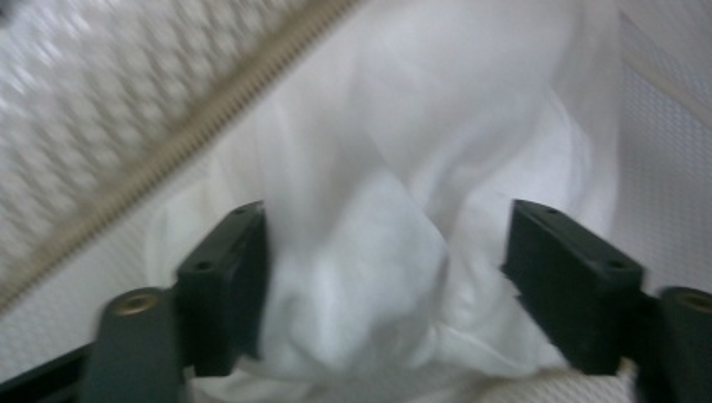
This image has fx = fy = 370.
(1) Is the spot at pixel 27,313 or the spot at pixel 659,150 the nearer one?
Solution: the spot at pixel 27,313
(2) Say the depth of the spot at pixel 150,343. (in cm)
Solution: approx. 5.3 centimeters
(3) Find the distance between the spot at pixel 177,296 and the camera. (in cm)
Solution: approx. 6.5 centimeters
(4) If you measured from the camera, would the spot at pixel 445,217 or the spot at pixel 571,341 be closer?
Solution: the spot at pixel 571,341
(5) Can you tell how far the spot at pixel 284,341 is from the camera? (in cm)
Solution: approx. 8.4 centimeters
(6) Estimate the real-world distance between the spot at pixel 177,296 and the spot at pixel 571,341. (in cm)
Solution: approx. 7.7 centimeters
